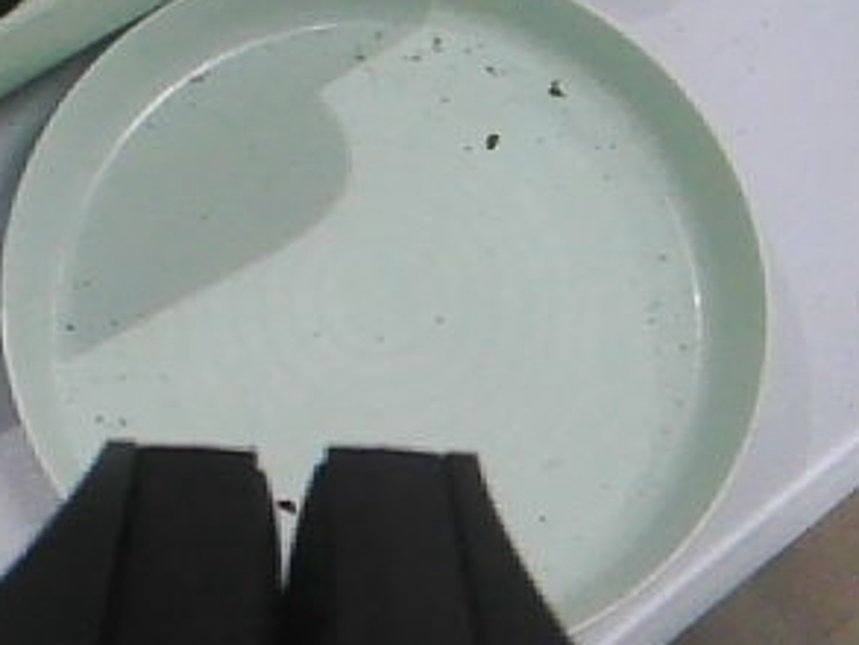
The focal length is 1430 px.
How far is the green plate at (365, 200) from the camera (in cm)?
34.6
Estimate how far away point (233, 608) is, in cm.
9.3
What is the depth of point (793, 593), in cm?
108.2
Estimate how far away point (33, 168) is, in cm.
35.4
